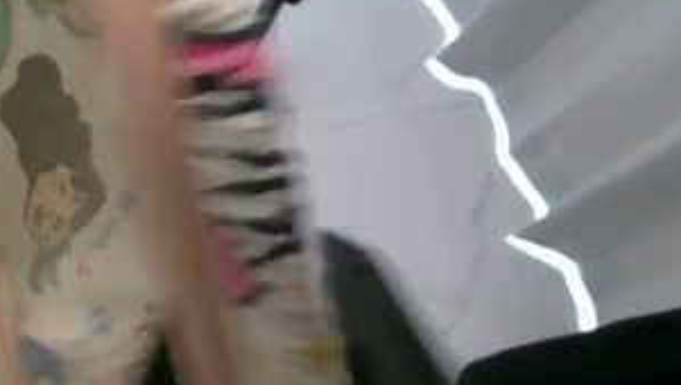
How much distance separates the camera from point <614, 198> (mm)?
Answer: 1432 mm
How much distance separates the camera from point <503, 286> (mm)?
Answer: 1493 mm
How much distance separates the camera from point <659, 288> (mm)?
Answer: 1413 mm
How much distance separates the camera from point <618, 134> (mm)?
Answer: 1439 mm
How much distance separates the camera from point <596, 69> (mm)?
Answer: 1462 mm
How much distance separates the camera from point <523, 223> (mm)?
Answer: 1586 mm
